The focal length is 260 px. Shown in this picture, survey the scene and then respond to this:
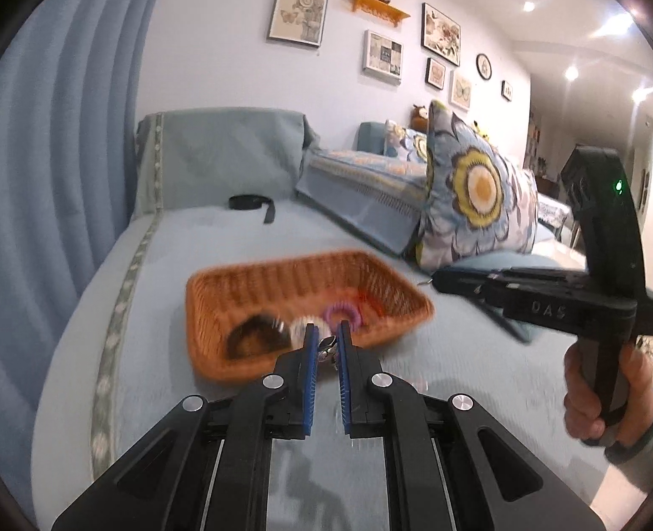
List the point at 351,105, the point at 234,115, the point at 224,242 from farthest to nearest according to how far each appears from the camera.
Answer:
the point at 351,105
the point at 234,115
the point at 224,242

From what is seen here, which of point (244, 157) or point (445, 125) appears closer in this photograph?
point (445, 125)

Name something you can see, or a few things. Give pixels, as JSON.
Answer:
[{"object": "small orange shelf", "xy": [377, 8]}]

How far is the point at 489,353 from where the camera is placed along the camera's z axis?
0.327m

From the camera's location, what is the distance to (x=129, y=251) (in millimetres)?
545

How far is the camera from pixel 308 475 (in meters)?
0.169

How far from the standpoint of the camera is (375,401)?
0.079 meters

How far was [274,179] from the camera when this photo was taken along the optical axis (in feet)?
3.639

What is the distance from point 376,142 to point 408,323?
1320 mm

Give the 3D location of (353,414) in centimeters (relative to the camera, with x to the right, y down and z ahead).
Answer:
(0.9, 4.8, 7.4)

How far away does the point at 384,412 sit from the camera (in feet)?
0.243

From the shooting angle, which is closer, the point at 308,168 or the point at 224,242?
the point at 224,242

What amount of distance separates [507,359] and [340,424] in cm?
28.7

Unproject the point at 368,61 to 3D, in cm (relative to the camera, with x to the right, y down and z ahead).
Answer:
(25.2, -122.4, 119.6)

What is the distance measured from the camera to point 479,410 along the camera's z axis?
0.209 ft

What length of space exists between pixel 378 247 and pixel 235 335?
50.1cm

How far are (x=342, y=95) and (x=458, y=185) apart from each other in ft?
3.770

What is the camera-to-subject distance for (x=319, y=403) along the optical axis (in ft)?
0.793
